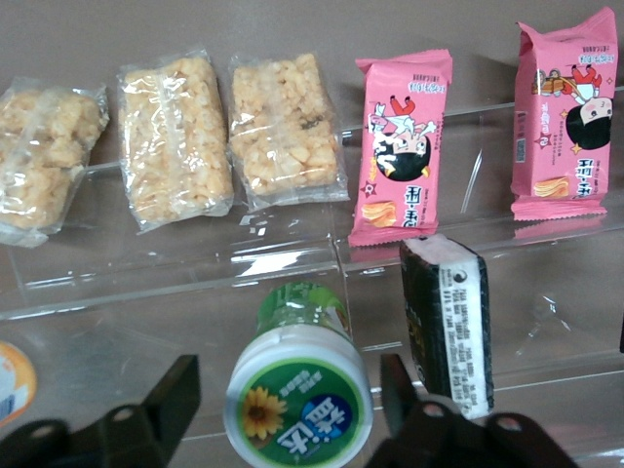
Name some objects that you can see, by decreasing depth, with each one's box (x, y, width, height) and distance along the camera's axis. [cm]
- clear plastic tray: [0, 105, 624, 362], 29.3 cm
- clear wrapped rice cake: [0, 79, 108, 168], 24.5 cm
- clear wrapped rice cake: [120, 53, 113, 178], 24.2 cm
- clear wrapped rice cake: [230, 54, 118, 157], 23.6 cm
- pink snack package: [348, 50, 104, 197], 22.0 cm
- pink snack package: [512, 8, 106, 212], 21.9 cm
- black snack package: [400, 234, 93, 184], 15.7 cm

